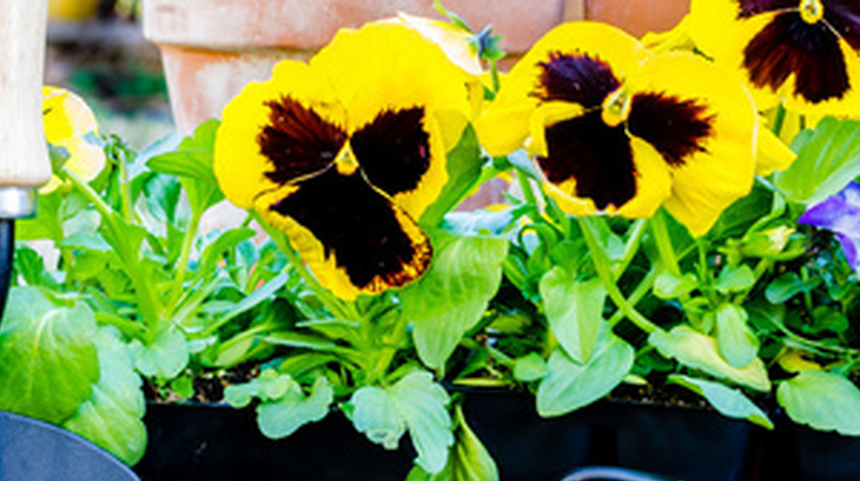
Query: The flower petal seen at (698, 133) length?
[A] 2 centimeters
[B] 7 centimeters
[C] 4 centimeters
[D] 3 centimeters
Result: C
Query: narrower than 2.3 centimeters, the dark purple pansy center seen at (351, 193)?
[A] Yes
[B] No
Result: B
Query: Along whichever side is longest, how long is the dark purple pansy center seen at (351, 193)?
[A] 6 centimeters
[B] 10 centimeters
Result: A
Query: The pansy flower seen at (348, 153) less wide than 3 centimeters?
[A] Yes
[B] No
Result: B
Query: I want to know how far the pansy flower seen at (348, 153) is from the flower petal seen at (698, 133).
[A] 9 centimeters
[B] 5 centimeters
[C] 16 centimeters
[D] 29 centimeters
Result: A
